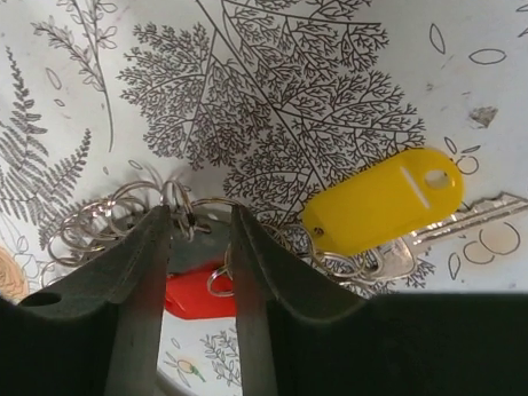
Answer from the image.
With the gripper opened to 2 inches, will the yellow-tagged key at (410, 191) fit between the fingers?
yes
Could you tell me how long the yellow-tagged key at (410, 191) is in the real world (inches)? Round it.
I make the yellow-tagged key at (410, 191) about 2 inches.
